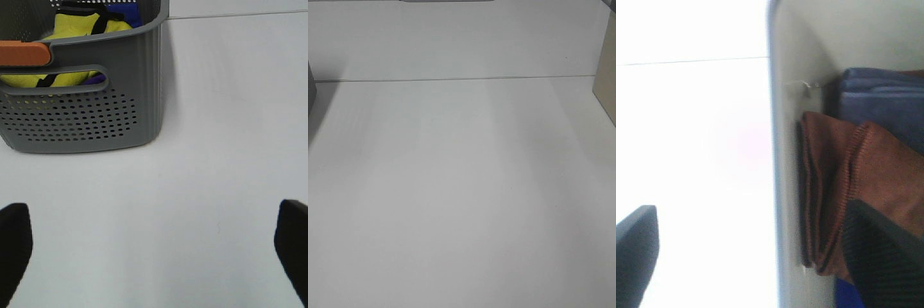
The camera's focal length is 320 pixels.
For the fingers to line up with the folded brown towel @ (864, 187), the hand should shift 10.6 cm to the right.
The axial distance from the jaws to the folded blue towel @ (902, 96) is 23.8 cm.
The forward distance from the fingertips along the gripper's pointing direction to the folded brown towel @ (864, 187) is 15.0 cm.
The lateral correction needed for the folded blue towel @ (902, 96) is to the right.
